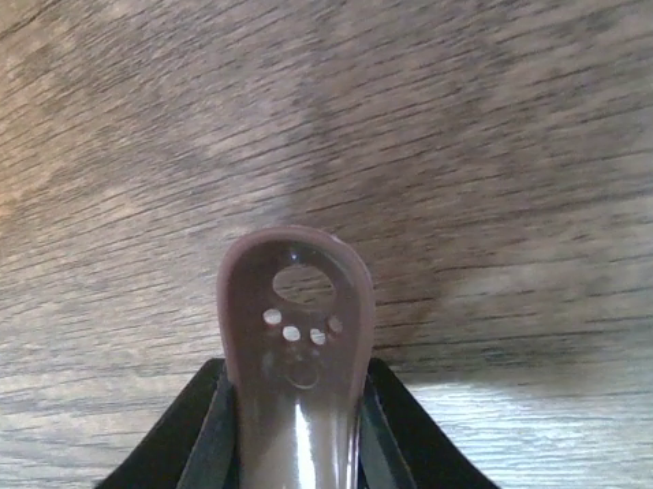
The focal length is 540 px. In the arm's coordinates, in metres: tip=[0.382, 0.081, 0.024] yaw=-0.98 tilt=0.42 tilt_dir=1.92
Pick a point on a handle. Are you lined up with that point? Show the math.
Handle: pixel (297, 320)
Spot straight below the gripper: (294, 389)
Offset right in the image ≈ -0.001 m
Offset up in the image ≈ 0.014 m
Image right, in the arm's axes = (cos(yaw), sin(yaw)) = (cos(-0.98), sin(-0.98)) = (0.557, -0.830)
Image up, in the arm's axes = (-sin(yaw), cos(yaw)) = (0.830, 0.557)
Move = offset right × image right + offset up × image up = -0.001 × (0.557, -0.830) + 0.014 × (0.830, 0.557) = (0.011, 0.009) m
New position = tip + move = (0.382, 0.081) + (0.011, 0.009) = (0.393, 0.090) m
Distance to move = √(0.011² + 0.009²) = 0.014 m
Lined up (within 0.02 m)? 0.014 < 0.02, so yes
